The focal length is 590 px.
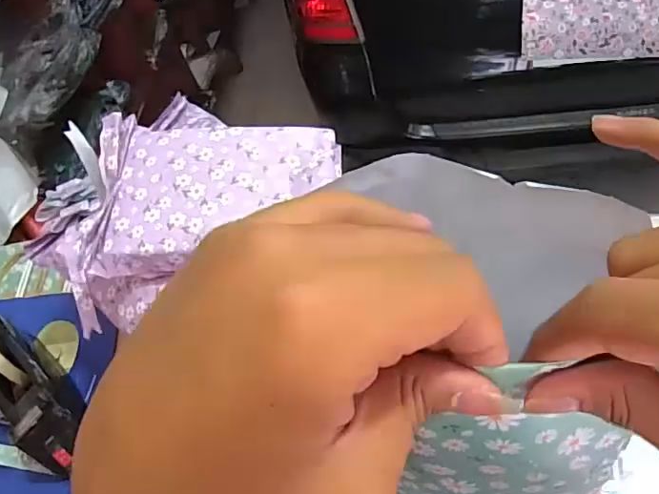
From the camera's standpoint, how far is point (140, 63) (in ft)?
5.460

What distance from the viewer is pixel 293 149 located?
0.375 meters

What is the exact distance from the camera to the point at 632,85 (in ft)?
5.289

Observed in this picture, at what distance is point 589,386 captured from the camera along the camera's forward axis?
153 mm

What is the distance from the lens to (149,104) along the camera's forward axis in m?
1.736

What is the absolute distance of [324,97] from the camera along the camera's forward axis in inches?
53.35

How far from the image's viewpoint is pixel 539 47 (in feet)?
3.617

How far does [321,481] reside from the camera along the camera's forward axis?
135 mm
